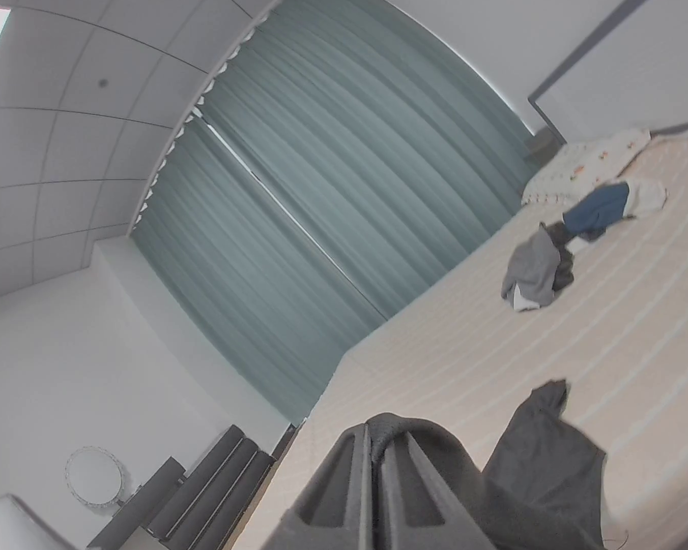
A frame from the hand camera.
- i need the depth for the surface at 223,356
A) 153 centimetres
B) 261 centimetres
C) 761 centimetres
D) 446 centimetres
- B
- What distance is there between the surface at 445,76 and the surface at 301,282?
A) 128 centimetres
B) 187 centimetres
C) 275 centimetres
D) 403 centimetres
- B
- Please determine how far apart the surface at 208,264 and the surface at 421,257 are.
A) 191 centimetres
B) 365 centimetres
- A
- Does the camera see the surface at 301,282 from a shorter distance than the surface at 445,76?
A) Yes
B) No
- B
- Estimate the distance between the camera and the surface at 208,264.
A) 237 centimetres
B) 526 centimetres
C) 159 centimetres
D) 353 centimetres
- A
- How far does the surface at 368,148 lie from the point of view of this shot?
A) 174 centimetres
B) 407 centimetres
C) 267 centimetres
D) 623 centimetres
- A
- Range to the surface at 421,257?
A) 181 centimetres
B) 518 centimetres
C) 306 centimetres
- A
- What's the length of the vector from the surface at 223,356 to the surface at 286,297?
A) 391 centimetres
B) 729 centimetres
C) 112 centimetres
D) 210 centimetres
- C
